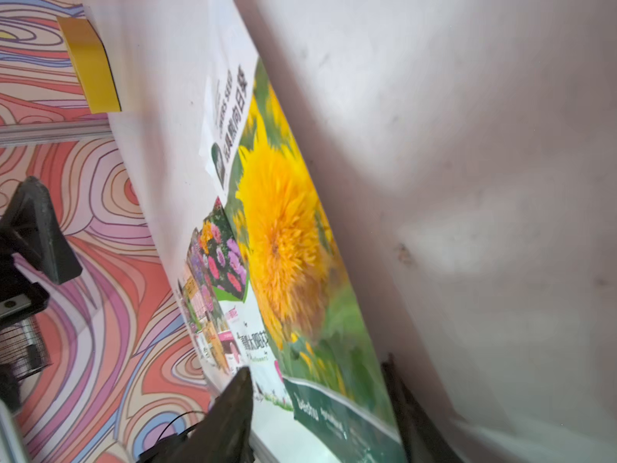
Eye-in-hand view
1. what is distance of point (433,84) to the camera
Roughly is fine. Say it as you would aloud.
five centimetres
2. is point (238,17) behind point (122,168) depth-wise
no
3. Is point (242,387) at a shallower depth than point (91,102)?
yes
4. Is it point (262,268) or point (160,388) that's closer to the camera?
point (262,268)
5. What distance separates point (122,168) from point (91,102)? Roughly is fine. Say it as you would aloud.
forty-three centimetres
